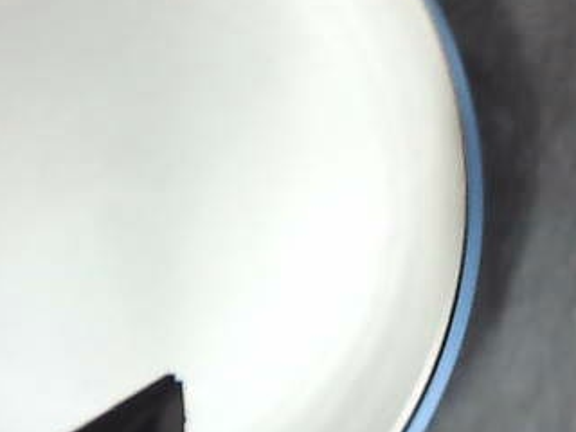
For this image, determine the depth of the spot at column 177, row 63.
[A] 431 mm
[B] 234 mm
B
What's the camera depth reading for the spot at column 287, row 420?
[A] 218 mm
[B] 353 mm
A
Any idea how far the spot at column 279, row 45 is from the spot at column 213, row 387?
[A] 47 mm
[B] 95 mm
B
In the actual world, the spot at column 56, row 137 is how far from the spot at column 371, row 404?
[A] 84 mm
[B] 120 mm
B
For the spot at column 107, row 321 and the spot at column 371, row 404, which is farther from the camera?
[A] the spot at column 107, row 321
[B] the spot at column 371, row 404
A
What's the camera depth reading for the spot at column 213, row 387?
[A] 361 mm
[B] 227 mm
B
